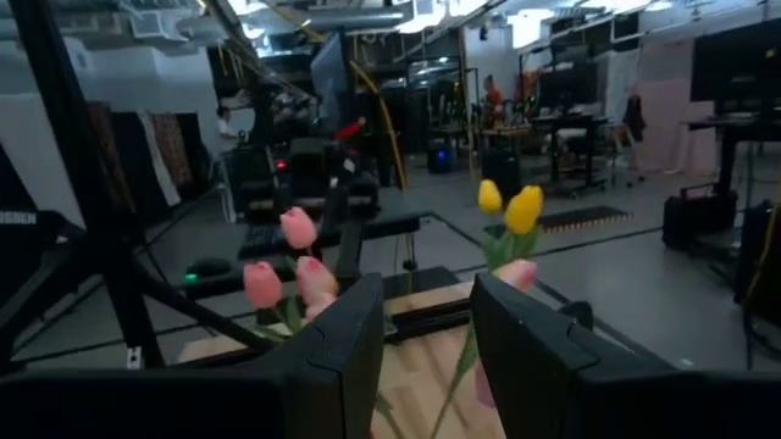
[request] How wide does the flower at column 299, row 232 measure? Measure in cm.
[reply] 3.7 cm
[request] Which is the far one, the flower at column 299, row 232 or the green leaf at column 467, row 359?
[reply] The flower
